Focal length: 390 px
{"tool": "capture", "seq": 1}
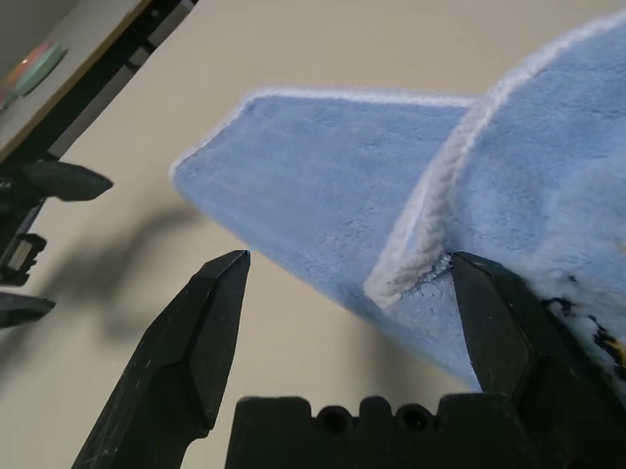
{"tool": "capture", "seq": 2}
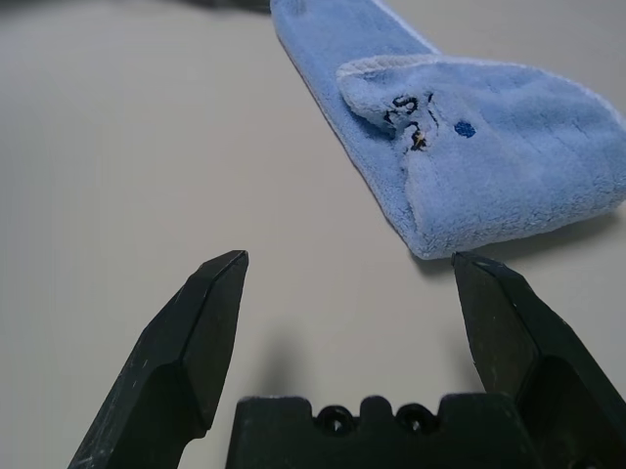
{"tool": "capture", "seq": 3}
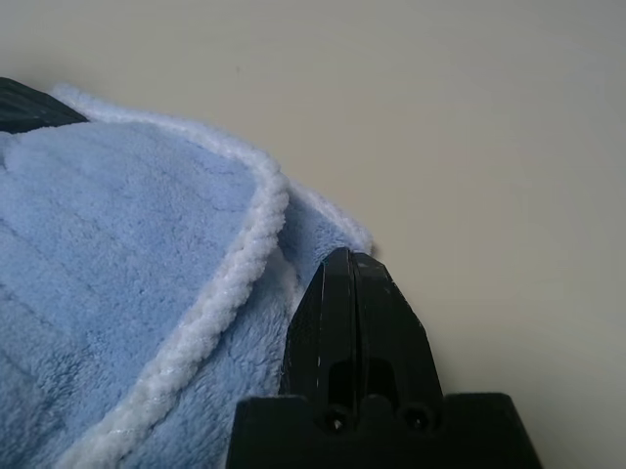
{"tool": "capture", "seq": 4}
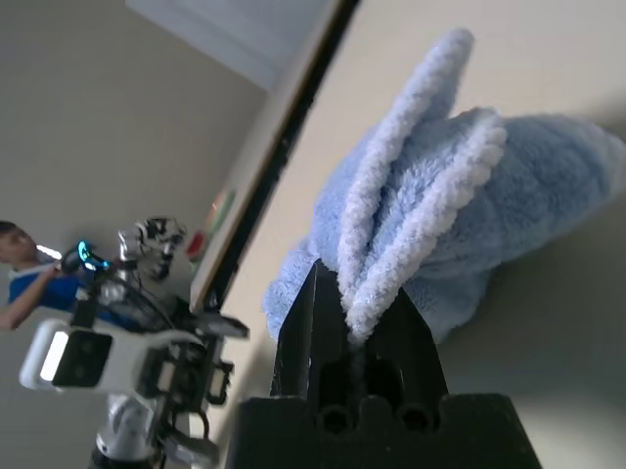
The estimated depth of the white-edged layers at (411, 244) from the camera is 3.0 in.
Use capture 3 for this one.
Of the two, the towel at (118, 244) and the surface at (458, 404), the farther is the towel at (118, 244).
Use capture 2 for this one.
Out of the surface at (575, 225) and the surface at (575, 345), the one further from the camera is the surface at (575, 225).
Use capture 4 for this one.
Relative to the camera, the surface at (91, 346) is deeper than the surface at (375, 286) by 8.5 in.
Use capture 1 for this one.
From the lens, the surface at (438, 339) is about 5.2 in away.
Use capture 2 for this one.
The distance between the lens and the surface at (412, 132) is 6.6 in.
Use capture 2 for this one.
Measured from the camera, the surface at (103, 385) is 4.9 in away.
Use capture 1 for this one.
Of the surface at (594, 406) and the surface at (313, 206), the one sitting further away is the surface at (313, 206).
